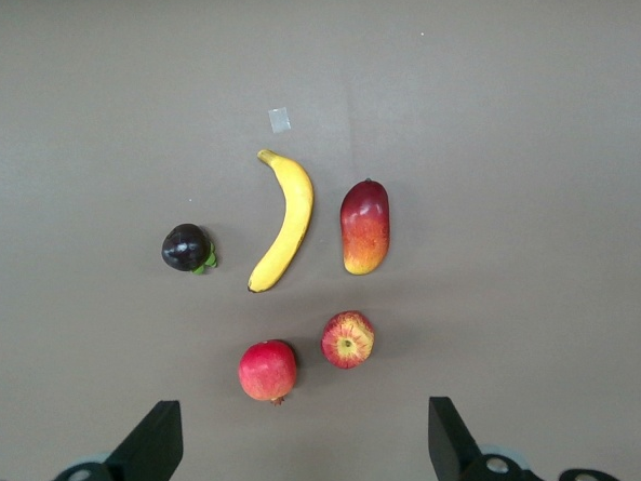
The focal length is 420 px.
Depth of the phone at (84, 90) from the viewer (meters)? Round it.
I'd need a view that shows the phone, and this one doesn't.
